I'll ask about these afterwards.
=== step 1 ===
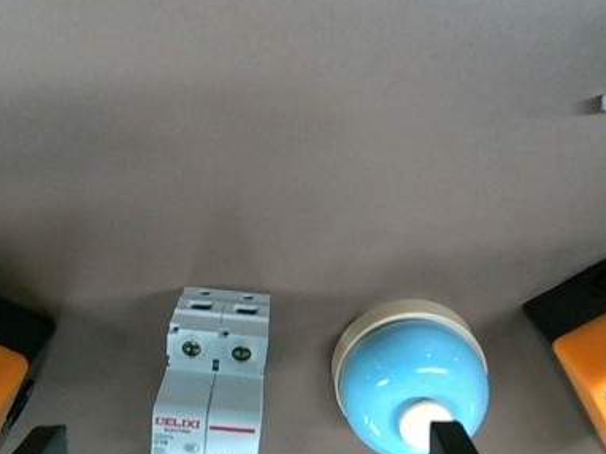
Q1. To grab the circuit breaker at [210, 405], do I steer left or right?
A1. Left

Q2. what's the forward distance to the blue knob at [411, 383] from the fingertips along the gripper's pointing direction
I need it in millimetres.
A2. 62 millimeters

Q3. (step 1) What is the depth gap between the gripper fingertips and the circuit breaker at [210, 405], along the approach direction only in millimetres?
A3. 38 millimeters

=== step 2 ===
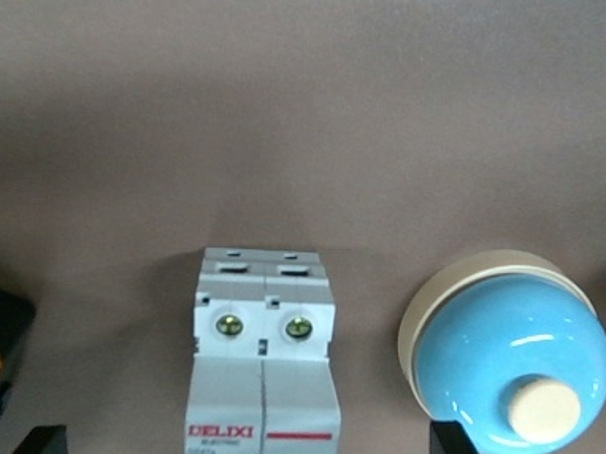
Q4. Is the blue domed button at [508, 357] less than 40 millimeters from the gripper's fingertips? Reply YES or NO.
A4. NO

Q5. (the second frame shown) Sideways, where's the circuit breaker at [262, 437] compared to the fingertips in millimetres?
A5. 4 millimeters to the right

